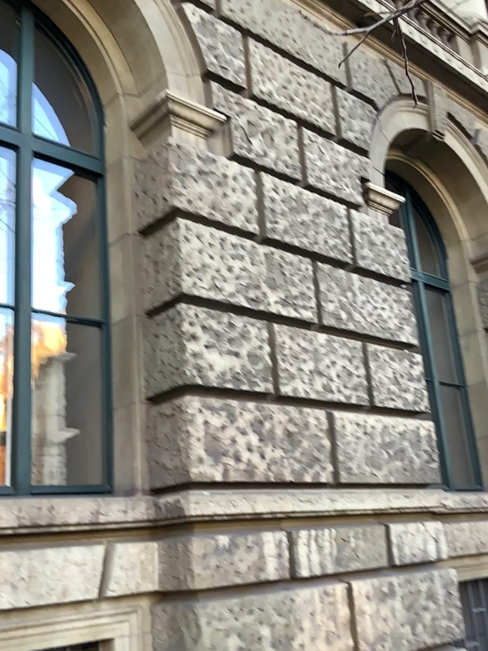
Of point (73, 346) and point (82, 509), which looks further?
point (73, 346)

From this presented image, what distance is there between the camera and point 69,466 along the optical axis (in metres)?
4.76

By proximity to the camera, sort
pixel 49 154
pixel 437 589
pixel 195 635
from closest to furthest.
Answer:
pixel 195 635 → pixel 49 154 → pixel 437 589

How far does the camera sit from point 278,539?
379cm

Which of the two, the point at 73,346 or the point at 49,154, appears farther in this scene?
the point at 73,346

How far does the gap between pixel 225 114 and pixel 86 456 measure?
240cm

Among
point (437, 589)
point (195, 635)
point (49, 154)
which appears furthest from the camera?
point (437, 589)

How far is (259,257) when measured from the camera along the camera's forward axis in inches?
170

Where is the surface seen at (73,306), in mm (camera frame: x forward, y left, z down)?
(4688, 1123, -121)

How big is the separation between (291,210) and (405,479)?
1.94 metres

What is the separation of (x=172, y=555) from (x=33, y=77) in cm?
292

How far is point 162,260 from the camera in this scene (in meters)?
3.98

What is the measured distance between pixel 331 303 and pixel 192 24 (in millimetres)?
1973

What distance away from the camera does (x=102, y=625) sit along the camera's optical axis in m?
3.35

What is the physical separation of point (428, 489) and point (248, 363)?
69.9 inches

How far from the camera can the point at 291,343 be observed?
430cm

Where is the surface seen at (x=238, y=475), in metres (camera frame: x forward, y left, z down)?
(3.70, 0.03, 0.80)

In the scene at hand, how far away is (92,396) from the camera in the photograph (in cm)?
471

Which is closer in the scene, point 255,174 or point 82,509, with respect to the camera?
point 82,509

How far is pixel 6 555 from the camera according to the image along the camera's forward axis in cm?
312

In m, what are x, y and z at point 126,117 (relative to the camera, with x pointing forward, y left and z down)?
(4.46, 0.73, -1.29)

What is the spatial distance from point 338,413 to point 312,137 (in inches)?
77.8

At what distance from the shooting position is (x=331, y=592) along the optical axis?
3.91 m
